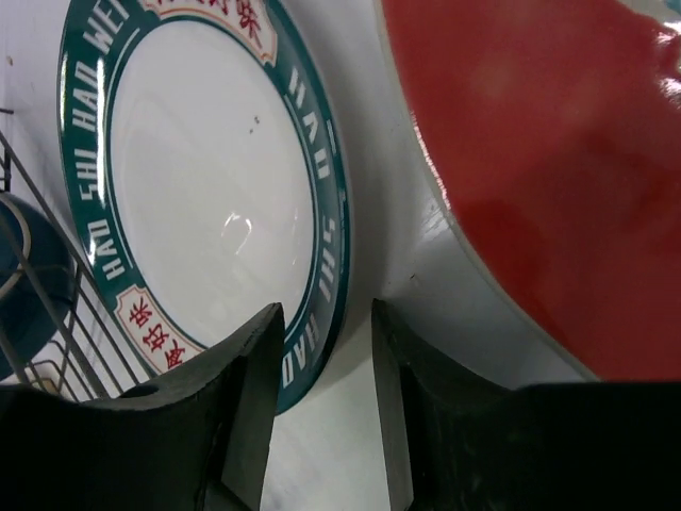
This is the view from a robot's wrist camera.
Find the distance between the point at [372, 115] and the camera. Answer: 0.133 metres
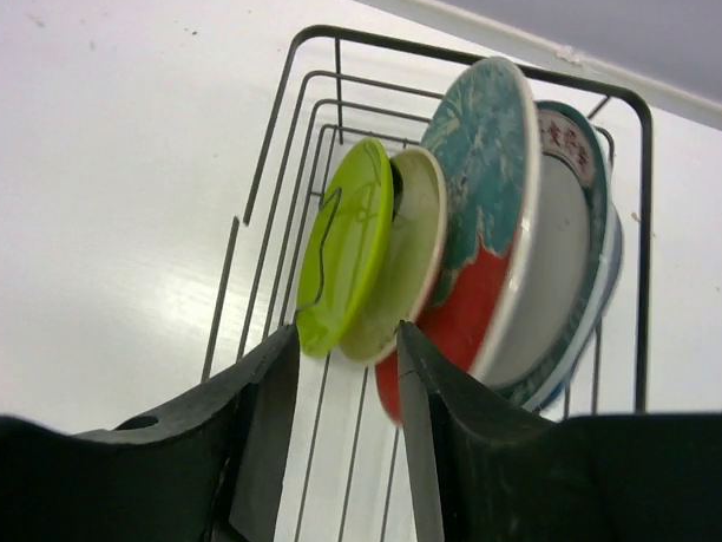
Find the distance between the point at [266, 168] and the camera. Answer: 0.402 metres
